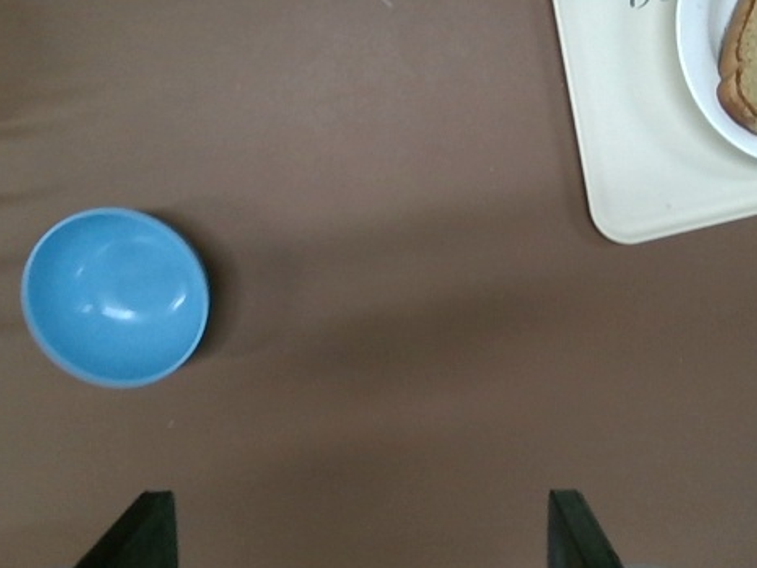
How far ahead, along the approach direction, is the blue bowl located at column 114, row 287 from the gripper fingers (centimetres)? 33.5 cm from the fingertips.
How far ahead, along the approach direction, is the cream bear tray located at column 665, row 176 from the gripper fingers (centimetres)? 35.5 cm from the fingertips.
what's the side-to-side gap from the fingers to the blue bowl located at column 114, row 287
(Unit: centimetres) 21.9 cm left or so.
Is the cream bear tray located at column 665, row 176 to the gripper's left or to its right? I'd say right.
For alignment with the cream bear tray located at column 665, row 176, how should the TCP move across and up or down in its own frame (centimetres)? Go 22.1 cm right and 10.4 cm up.
